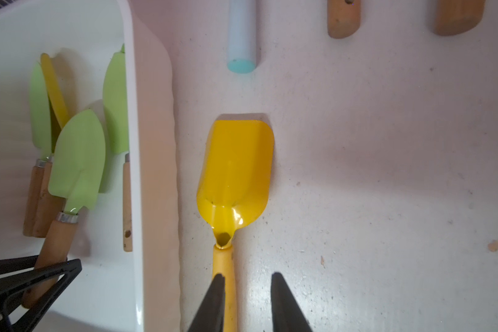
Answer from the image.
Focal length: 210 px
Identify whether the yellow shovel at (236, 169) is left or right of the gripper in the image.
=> left
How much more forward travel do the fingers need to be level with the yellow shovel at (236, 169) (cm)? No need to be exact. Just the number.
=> 9
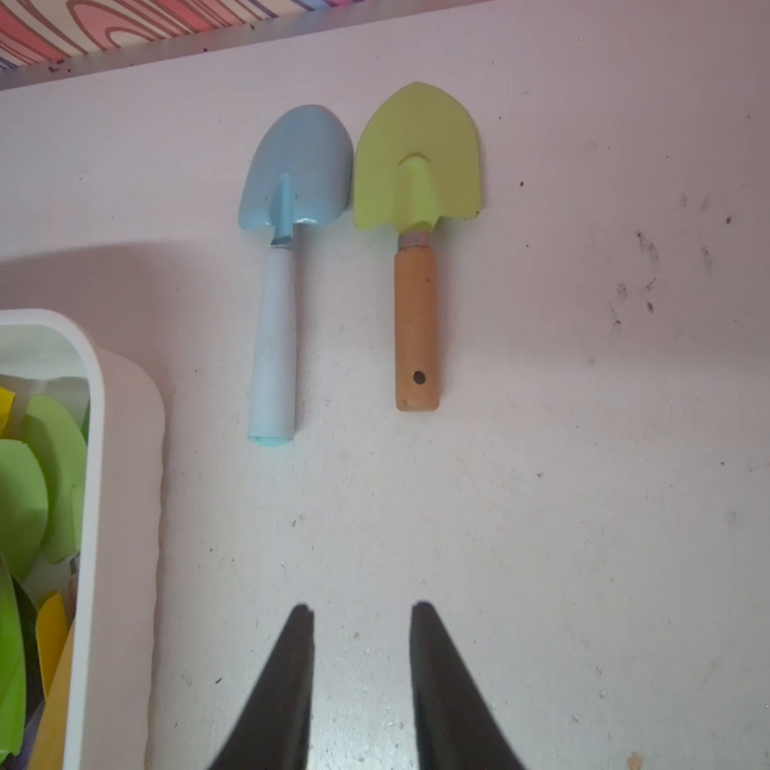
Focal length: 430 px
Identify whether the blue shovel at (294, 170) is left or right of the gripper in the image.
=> left
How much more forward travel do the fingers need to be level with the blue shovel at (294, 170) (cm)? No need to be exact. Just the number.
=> 22
